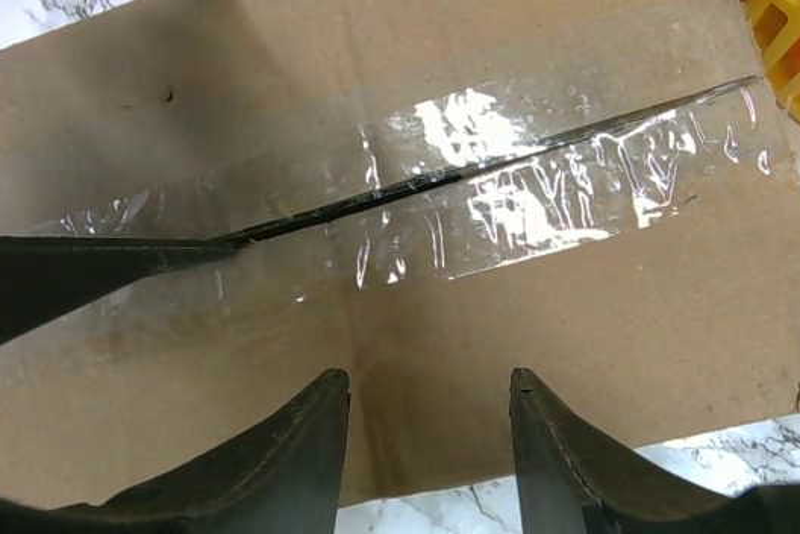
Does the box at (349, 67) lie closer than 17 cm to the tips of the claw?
yes
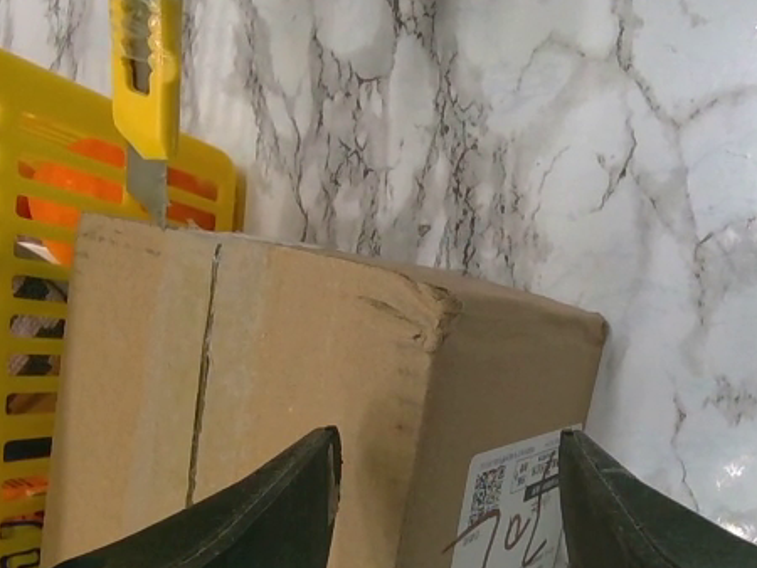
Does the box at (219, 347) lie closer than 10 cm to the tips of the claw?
yes
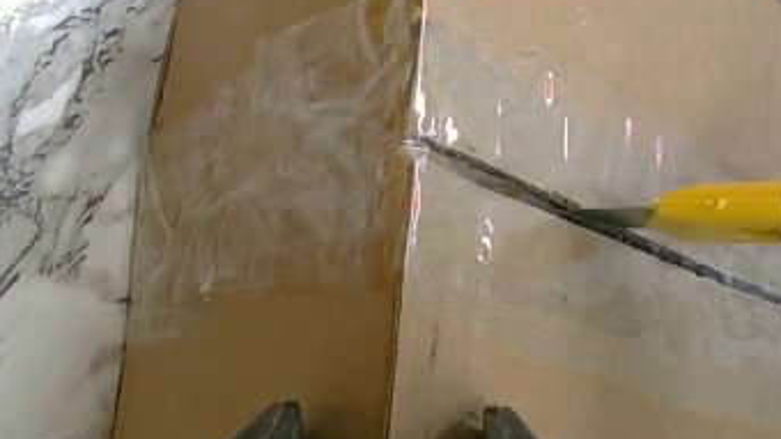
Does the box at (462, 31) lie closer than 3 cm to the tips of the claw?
no
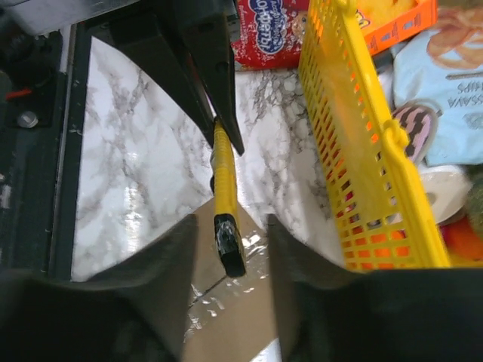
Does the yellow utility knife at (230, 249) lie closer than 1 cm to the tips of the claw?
no
